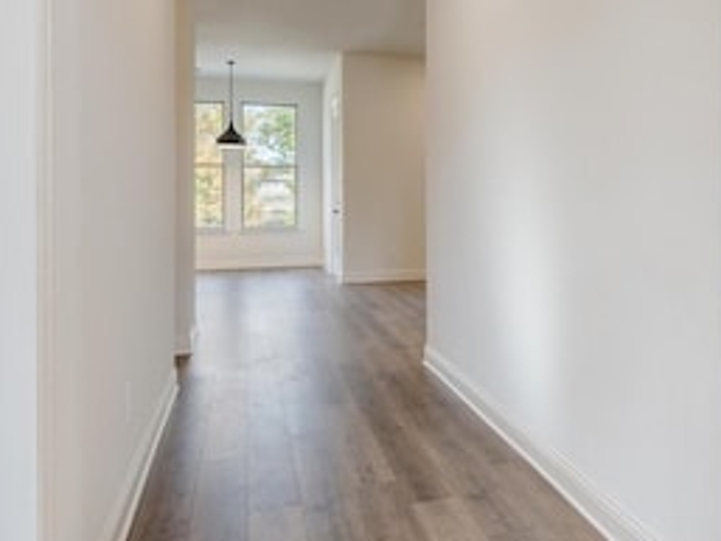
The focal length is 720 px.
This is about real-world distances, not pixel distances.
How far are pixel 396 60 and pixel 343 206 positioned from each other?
2018mm

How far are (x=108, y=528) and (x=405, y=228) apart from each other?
7350mm

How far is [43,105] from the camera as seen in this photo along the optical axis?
1.62 m

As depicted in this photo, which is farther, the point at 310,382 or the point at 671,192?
the point at 310,382

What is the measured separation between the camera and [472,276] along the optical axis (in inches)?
150

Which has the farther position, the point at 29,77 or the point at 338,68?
the point at 338,68

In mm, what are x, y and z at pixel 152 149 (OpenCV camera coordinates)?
(-902, -581, 3644)

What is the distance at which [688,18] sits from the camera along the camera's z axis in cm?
174

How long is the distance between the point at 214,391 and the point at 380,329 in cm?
199

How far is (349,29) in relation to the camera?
7800 millimetres

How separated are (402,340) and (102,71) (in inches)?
149

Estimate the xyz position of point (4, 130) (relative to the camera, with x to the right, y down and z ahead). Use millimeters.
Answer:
(-659, -284, 1592)

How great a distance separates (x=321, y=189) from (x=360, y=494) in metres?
9.24

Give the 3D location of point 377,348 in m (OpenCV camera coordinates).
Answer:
(0.19, 0.56, 5.52)

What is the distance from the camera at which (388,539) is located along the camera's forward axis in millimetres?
2507

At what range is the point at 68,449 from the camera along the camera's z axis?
1976mm

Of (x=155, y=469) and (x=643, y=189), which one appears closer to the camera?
(x=643, y=189)

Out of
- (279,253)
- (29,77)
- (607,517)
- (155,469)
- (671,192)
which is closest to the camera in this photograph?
(29,77)

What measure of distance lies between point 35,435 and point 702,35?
1756mm

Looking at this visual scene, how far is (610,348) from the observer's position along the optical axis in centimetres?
231

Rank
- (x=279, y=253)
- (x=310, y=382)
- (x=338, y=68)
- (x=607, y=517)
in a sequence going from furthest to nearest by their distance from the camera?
(x=279, y=253) → (x=338, y=68) → (x=310, y=382) → (x=607, y=517)

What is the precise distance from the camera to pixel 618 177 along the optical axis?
7.15 ft

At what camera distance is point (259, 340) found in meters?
6.03
